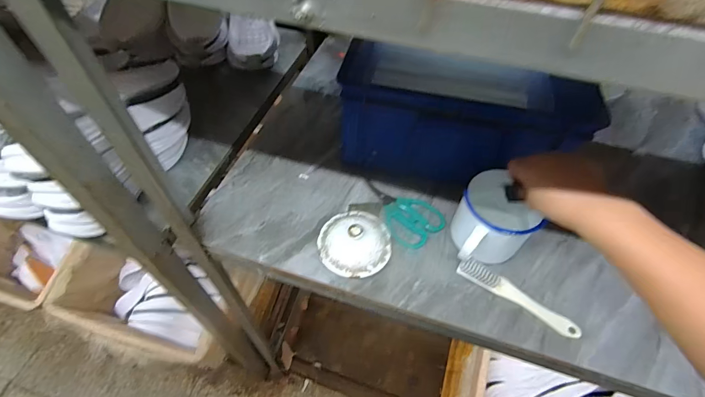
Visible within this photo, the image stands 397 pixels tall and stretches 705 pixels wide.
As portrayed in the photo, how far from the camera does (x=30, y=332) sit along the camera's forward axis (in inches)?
54.50

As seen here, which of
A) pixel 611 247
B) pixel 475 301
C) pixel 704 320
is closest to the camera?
pixel 704 320

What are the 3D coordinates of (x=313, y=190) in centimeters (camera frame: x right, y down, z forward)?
(-6.3, -1.3, 57.5)

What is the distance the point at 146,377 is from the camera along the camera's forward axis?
4.105 feet

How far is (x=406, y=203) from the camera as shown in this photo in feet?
1.82

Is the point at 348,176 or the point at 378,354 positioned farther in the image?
the point at 378,354

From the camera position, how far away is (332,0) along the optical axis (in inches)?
7.03

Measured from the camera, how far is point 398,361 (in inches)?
52.31

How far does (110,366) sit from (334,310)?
0.85 meters

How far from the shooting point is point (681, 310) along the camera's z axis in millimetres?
269

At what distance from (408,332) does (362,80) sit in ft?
3.70

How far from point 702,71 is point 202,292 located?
2.492ft

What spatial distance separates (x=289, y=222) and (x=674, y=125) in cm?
77.8

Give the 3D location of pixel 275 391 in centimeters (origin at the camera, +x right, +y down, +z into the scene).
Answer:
(-27.5, 68.6, 125.2)

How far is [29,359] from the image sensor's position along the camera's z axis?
52.98 inches

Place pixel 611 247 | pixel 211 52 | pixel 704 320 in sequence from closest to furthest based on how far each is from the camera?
1. pixel 704 320
2. pixel 611 247
3. pixel 211 52

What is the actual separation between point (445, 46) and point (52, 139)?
1.230ft

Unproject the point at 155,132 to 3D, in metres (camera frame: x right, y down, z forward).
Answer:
(-0.298, -0.100, 0.533)

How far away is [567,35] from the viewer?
0.16m

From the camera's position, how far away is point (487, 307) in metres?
0.47

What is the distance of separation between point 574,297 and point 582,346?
6.6 cm

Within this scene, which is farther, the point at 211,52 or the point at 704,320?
the point at 211,52

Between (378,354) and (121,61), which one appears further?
(378,354)
